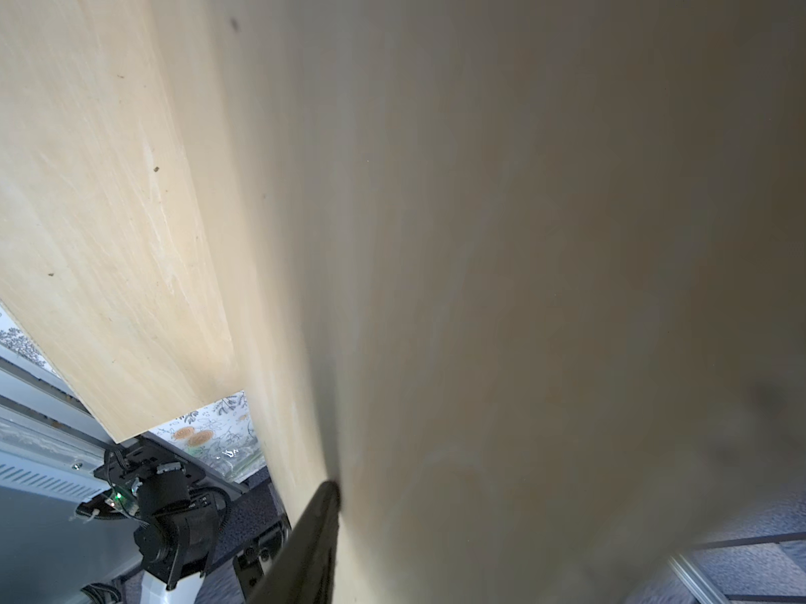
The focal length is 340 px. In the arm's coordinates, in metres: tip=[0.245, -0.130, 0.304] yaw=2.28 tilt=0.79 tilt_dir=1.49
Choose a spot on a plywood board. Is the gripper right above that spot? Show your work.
Plywood board: at (44, 158)
Where the gripper would land: (141, 70)
Gap right in the picture ≈ -0.076 m
Gap up in the picture ≈ -0.029 m
Picture right, in the arm's axes = (cos(yaw), sin(yaw)) = (cos(2.28), sin(2.28)) = (-0.651, 0.759)
Picture up, in the arm's axes = (-sin(yaw), cos(yaw)) = (-0.759, -0.651)
Move = gap right × picture right + gap up × picture up = -0.076 × (-0.651, 0.759) + (-0.029) × (-0.759, -0.651) = (0.071, -0.039) m
Target = tip + move = (0.245, -0.130) + (0.071, -0.039) = (0.316, -0.169) m
Length of the move = √(0.071² + (-0.039)²) = 0.081 m
Lined up (within 0.02 m)? 0.081 ≥ 0.02, so no
